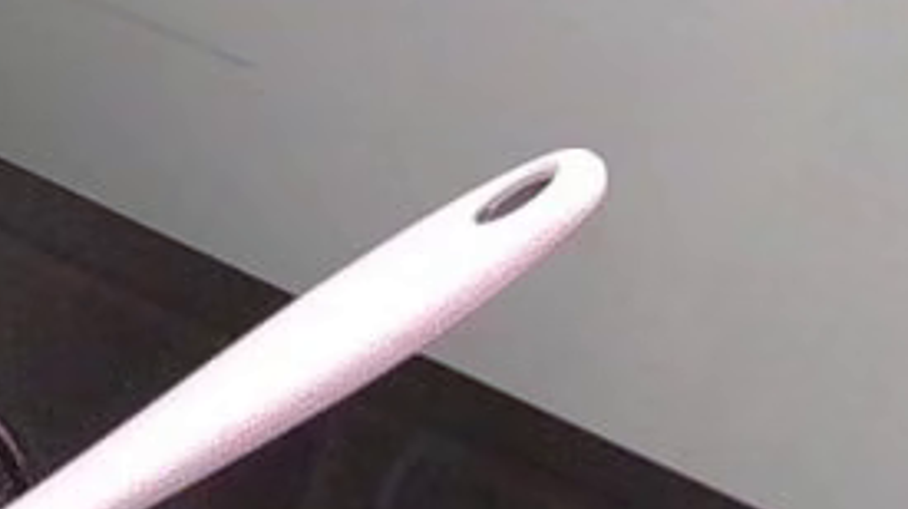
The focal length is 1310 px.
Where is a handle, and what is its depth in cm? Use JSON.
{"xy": [430, 275], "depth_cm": 15.2}
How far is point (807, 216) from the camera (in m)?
0.693
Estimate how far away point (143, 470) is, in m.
0.163
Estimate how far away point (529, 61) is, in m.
0.710
